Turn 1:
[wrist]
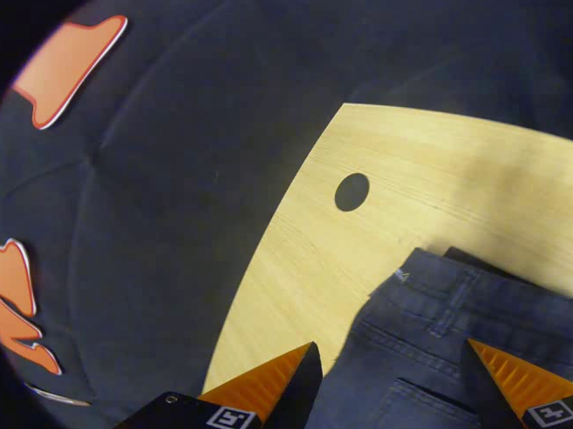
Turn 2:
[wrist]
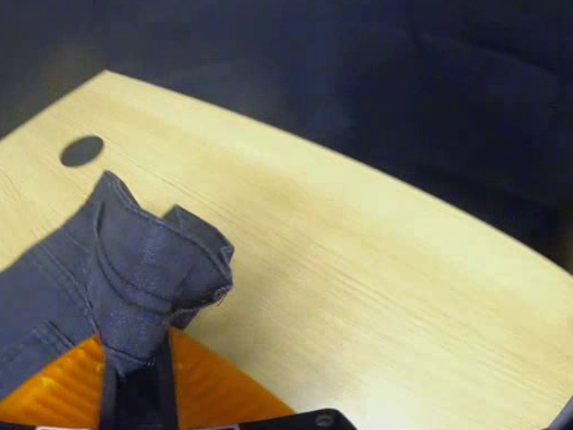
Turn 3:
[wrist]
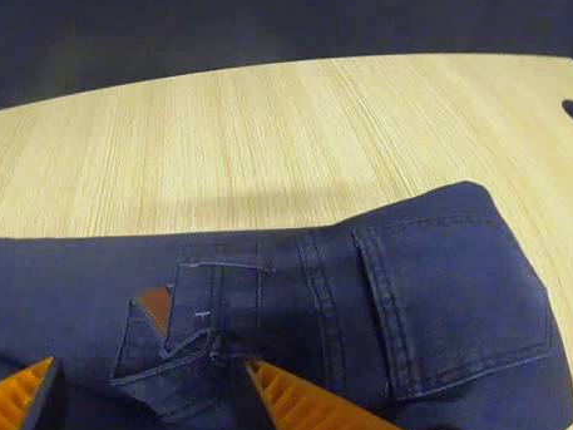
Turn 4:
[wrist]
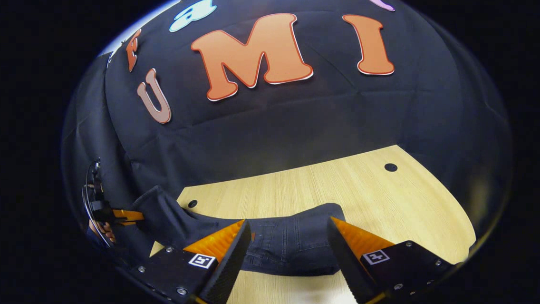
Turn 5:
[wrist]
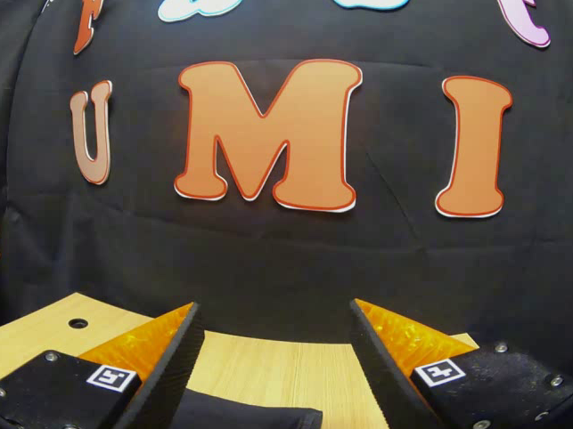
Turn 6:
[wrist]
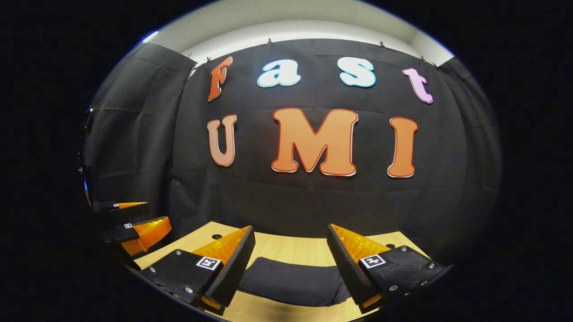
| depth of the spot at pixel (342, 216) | 57cm |
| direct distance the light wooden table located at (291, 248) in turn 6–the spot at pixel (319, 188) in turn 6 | 33cm |
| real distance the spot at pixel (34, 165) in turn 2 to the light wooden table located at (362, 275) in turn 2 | 34cm |
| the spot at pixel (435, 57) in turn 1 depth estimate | 33cm |
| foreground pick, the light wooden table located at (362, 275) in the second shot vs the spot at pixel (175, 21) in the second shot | the light wooden table located at (362, 275) in the second shot |
